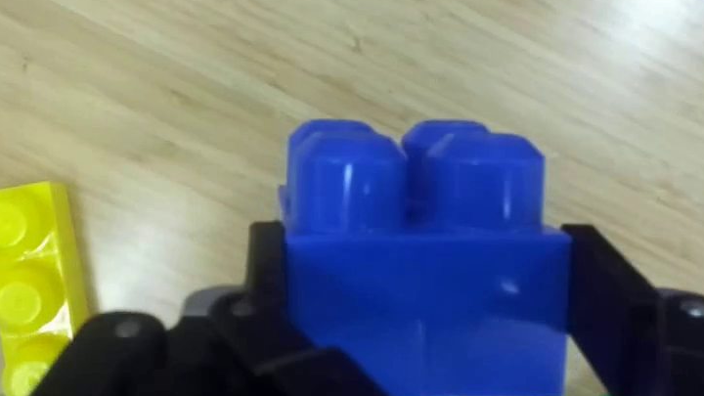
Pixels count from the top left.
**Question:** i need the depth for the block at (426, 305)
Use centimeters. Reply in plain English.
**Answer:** Somewhere near 15.3 centimetres.

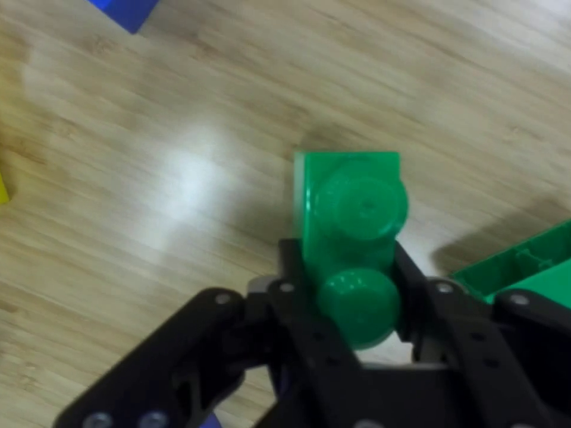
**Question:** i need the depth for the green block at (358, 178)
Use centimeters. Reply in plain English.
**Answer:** Somewhere near 13.1 centimetres.

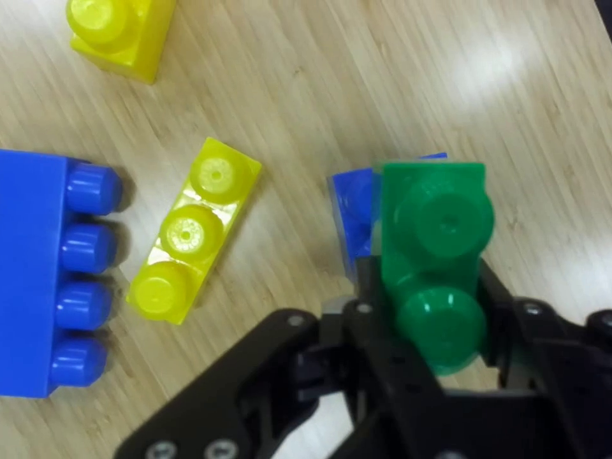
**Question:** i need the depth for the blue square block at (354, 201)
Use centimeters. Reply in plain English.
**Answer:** Somewhere near 23.4 centimetres.

